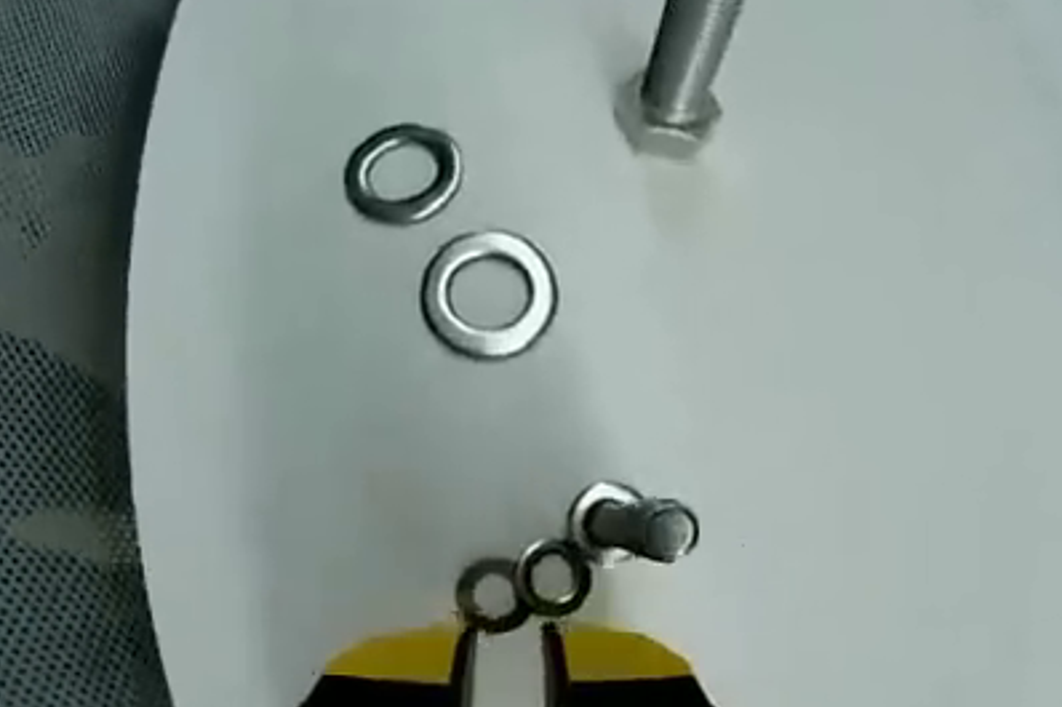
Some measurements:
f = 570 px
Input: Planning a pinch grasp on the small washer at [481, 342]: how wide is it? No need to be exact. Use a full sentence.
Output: The true width of the small washer at [481, 342] is 36 mm.
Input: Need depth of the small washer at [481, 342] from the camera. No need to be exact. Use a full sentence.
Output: From the viewpoint of this photo, the small washer at [481, 342] is 148 mm away.
